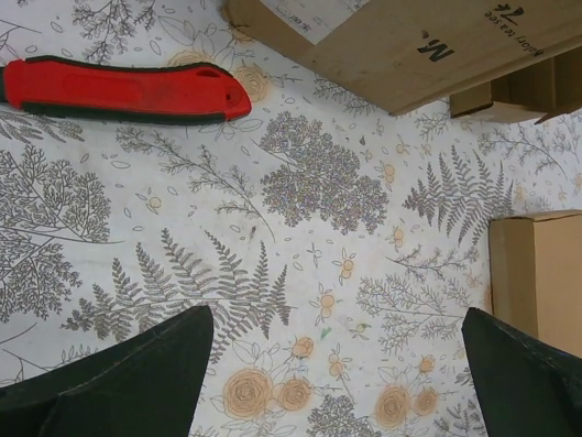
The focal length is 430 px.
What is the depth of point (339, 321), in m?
0.38
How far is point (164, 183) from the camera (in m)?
0.30
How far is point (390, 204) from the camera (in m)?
0.40
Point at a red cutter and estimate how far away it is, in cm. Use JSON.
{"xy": [120, 89], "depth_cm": 26.5}
